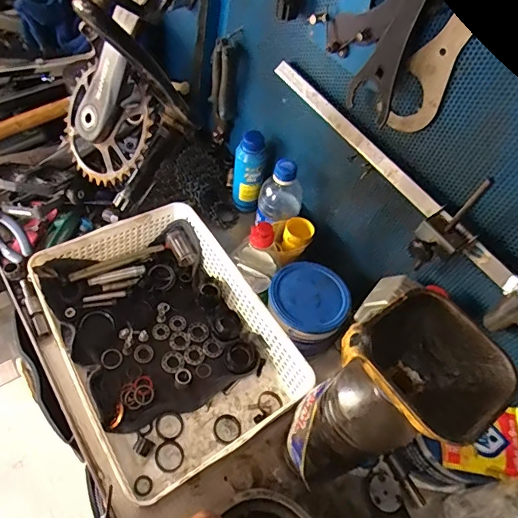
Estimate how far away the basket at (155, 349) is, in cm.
59.0
